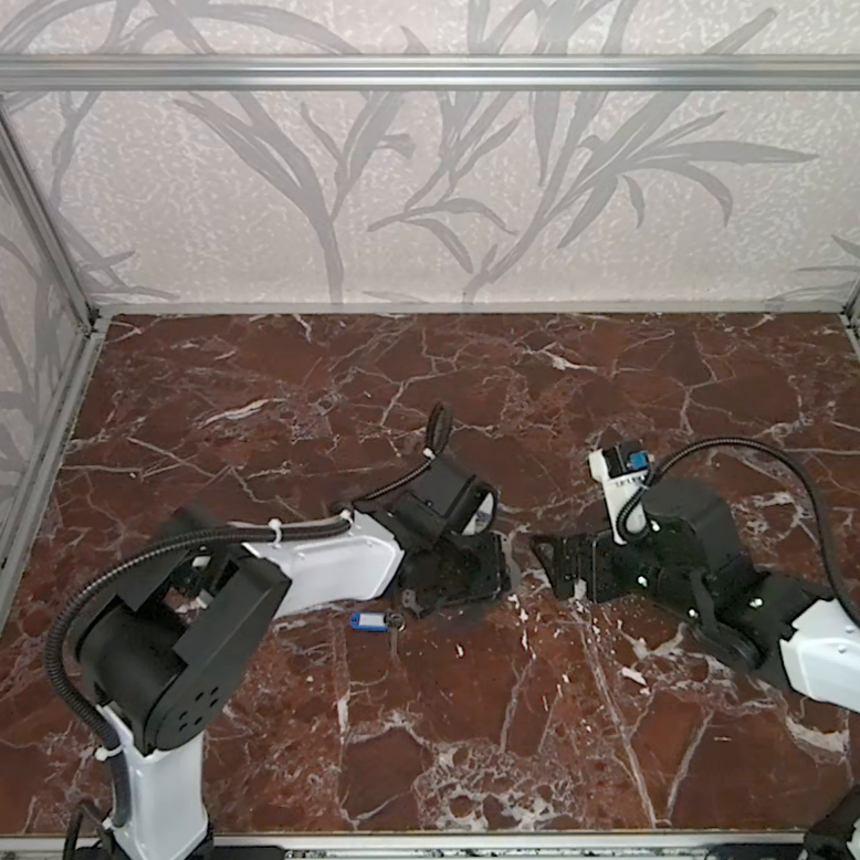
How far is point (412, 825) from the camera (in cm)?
79.0
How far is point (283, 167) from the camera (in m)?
1.096
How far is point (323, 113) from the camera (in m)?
1.036
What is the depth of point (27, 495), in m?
1.085
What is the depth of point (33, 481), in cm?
110.1
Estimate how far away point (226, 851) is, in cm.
76.7
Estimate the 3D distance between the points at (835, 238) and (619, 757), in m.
0.807
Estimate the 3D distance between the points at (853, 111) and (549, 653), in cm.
77.7
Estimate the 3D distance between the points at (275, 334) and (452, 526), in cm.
55.7
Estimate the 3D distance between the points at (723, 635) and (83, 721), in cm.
45.9
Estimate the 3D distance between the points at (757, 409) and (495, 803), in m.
0.627
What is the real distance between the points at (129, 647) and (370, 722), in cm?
42.1
